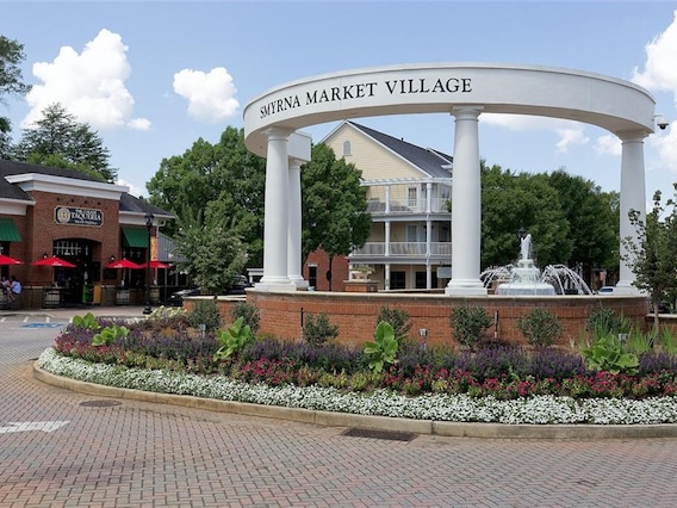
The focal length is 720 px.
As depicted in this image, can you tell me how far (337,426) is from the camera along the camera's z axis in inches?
405

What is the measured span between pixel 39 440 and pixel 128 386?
3.37 metres

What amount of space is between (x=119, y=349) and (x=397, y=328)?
5570mm

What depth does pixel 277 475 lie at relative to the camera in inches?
300

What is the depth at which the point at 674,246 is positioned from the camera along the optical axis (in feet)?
48.1

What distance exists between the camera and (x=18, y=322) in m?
29.5

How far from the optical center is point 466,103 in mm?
15813

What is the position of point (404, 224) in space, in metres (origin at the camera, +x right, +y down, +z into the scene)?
(5.08, -2.25, 55.61)

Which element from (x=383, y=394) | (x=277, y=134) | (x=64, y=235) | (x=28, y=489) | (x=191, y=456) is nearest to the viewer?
(x=28, y=489)

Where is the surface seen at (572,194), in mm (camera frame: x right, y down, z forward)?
(19288, -4861, 59693)

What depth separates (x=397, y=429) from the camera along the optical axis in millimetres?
10031

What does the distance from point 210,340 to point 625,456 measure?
24.1ft

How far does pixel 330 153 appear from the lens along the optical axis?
4518 centimetres

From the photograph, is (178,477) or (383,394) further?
(383,394)

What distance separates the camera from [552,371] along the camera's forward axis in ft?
34.4

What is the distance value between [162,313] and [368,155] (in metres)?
35.7

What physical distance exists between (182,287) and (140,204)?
6045 millimetres

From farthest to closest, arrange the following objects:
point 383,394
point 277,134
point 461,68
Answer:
point 277,134 > point 461,68 > point 383,394

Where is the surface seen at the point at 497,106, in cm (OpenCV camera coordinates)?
(353, -327, 1608)

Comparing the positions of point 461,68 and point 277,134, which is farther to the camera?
point 277,134

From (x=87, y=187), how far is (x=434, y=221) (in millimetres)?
25289

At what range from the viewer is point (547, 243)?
1920 inches

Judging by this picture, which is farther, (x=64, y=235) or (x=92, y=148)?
(x=92, y=148)
